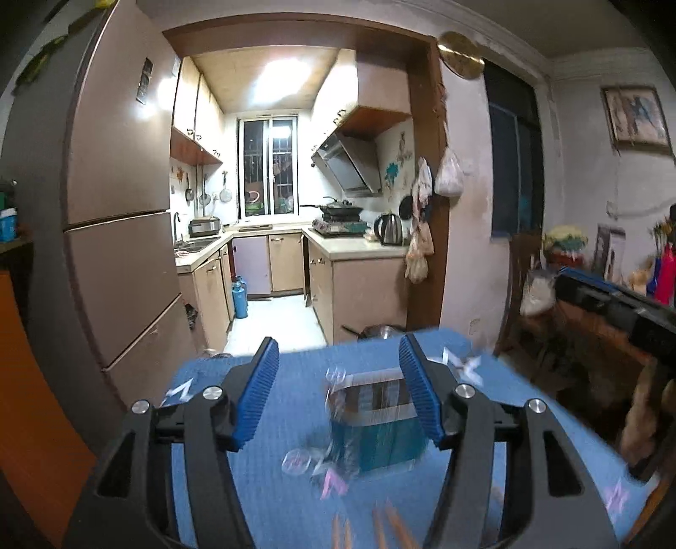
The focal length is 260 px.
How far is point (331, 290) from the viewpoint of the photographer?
158.2 centimetres

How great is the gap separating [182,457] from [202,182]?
3180mm

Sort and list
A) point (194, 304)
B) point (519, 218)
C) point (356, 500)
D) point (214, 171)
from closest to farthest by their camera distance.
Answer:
point (356, 500), point (194, 304), point (519, 218), point (214, 171)

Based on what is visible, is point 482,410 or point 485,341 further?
point 485,341

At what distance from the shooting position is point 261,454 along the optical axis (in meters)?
0.333

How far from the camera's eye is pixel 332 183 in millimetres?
3092

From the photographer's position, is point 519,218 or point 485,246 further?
point 519,218

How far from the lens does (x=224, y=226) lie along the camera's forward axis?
2968mm

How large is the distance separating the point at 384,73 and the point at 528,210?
1446 mm

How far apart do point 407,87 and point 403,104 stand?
15.1 cm

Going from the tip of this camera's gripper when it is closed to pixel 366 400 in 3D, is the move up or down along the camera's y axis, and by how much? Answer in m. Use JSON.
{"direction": "down", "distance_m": 0.134}

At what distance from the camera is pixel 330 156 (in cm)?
231.4

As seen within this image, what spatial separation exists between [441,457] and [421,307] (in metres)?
1.300

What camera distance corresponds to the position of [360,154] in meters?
1.920

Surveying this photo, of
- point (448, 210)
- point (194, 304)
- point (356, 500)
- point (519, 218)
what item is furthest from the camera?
point (519, 218)

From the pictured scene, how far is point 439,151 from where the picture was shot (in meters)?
1.158

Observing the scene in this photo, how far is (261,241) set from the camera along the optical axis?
2.748 m

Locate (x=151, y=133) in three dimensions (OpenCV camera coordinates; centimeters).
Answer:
(-64.1, -49.9, 60.1)

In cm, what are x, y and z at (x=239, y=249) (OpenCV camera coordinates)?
(-110.2, -32.9, 271.1)

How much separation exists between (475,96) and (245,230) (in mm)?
2576

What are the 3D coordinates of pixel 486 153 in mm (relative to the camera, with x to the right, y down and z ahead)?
(875, -749, 1227)

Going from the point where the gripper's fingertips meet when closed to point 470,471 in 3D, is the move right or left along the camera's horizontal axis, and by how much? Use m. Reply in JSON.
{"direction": "right", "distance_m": 0.033}

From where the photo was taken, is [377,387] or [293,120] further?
[293,120]

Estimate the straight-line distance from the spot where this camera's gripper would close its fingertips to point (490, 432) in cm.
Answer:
8.7

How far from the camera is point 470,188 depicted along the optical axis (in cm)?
125.6

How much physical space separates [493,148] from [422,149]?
0.523 metres

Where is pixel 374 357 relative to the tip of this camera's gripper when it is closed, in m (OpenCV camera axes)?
(0.086, 0.154, 0.481)
